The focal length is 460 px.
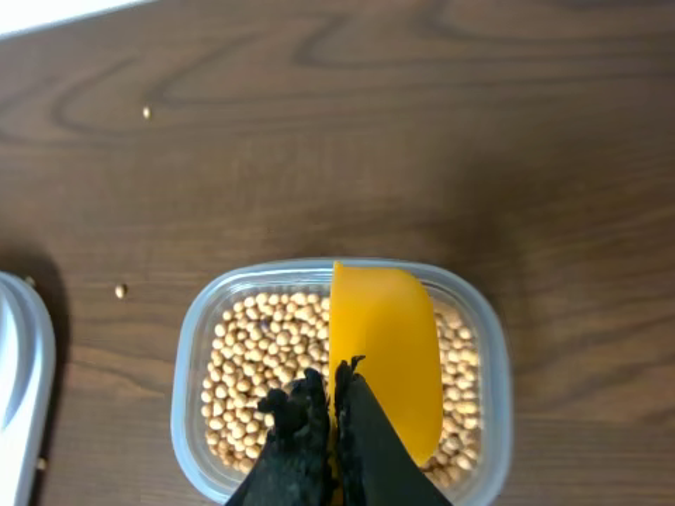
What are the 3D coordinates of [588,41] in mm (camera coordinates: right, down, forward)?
(163, -138, 301)

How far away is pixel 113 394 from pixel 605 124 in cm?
37.4

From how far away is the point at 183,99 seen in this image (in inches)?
14.70

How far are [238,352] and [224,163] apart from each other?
0.165 meters

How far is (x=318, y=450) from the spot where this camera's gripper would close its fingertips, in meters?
0.025

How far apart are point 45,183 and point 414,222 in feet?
1.063

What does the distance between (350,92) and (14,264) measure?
31.6cm

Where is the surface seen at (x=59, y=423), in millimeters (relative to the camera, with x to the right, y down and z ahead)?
(-205, 126, 326)

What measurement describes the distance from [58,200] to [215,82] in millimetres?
170

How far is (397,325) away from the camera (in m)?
0.122

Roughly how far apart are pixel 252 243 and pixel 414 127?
13.8cm

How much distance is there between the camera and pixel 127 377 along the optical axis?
0.321 m

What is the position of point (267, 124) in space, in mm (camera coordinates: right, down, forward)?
(-54, -98, 345)

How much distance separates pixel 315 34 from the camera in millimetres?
356

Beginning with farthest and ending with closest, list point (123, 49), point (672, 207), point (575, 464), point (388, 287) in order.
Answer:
point (123, 49)
point (672, 207)
point (575, 464)
point (388, 287)

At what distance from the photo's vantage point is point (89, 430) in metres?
0.318

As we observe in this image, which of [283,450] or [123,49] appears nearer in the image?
[283,450]

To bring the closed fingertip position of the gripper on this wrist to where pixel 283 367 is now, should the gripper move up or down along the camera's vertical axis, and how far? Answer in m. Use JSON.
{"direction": "down", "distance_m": 0.026}

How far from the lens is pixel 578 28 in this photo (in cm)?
30.5

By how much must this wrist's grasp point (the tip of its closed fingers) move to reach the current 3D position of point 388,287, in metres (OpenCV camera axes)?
(0.019, -0.025, 0.036)

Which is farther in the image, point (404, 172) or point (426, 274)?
point (404, 172)

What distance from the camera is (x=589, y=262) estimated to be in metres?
0.267

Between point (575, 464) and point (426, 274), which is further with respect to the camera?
point (575, 464)

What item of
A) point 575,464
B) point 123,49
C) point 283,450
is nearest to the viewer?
point 283,450

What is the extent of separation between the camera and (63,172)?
1.271 feet

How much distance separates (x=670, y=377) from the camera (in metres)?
0.244

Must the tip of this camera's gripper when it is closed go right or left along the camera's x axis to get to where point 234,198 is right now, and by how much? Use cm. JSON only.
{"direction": "left", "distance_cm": 7.2}
